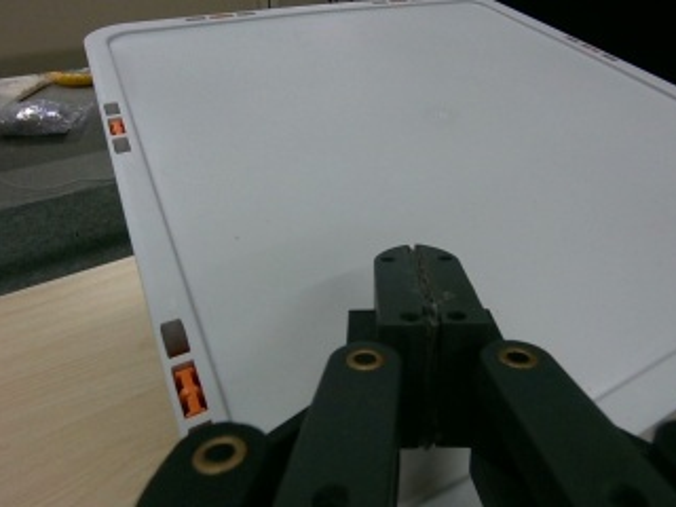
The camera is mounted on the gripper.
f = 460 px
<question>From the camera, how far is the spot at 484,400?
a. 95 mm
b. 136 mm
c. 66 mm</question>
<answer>c</answer>
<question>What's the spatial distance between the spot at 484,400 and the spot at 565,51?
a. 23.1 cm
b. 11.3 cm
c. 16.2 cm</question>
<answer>a</answer>
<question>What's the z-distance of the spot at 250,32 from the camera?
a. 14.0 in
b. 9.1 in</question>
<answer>b</answer>
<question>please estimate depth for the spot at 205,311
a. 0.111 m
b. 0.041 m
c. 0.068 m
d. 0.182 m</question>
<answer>a</answer>
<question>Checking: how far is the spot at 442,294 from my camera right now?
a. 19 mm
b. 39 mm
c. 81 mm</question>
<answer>c</answer>
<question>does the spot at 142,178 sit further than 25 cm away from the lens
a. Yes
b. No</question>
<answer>b</answer>
